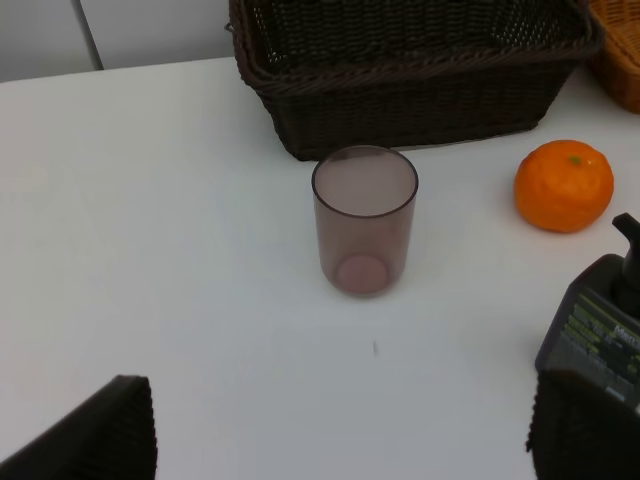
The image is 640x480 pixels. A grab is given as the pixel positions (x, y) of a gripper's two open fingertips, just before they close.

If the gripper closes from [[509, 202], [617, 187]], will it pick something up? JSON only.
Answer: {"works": true}

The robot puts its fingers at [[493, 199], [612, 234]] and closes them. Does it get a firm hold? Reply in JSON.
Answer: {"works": false, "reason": "slips"}

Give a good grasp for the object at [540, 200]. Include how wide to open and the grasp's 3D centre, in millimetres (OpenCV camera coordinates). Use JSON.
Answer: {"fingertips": [[505, 173], [621, 207]], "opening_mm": 90, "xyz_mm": [192, -38, 488]}

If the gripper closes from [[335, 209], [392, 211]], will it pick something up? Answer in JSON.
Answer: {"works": false, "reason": "too_narrow"}

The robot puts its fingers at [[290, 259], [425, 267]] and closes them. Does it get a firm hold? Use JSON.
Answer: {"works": false, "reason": "slips"}

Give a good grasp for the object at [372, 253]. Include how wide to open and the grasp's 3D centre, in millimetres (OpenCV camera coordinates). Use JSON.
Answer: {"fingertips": [[298, 208], [430, 212]], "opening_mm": 90, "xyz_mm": [30, -18, 414]}

